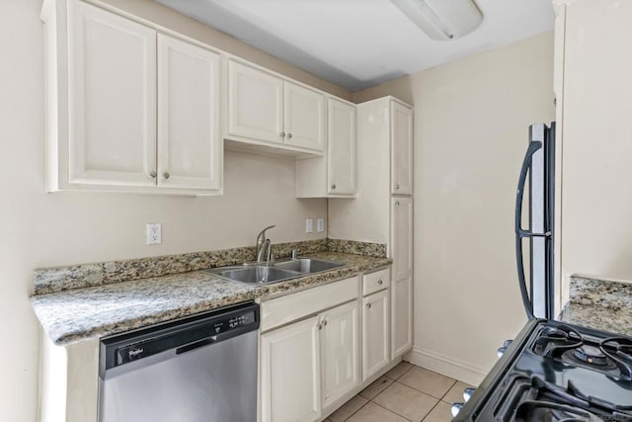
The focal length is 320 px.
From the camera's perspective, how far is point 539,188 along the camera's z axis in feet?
4.66

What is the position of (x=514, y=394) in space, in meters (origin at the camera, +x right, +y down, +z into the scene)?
(0.39, 0.36, 0.63)

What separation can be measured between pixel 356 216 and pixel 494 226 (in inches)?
40.5

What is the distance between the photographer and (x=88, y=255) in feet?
5.16

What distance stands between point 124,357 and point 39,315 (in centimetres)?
38

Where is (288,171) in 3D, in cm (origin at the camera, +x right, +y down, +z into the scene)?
(-22, -32, 259)

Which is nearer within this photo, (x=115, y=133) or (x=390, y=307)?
(x=115, y=133)

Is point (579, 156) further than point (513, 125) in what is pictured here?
No

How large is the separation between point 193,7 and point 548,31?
2252mm

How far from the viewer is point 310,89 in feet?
7.39

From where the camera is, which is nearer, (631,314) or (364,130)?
(631,314)

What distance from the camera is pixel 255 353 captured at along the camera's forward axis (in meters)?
1.53

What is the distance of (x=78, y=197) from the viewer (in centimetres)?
155

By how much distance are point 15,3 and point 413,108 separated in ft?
8.31

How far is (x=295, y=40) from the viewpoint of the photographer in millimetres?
2209

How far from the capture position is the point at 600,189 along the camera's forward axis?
49.3 inches

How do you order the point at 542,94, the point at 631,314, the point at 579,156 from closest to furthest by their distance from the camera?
the point at 631,314
the point at 579,156
the point at 542,94

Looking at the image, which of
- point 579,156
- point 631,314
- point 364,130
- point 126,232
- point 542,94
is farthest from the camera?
point 364,130

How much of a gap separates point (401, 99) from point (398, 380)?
234 centimetres

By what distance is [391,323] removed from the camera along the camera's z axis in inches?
98.2

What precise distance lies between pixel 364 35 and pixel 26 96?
190cm

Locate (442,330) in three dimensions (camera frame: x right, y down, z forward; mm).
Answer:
(1034, 973, 2592)

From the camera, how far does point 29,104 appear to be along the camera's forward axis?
1.42 m
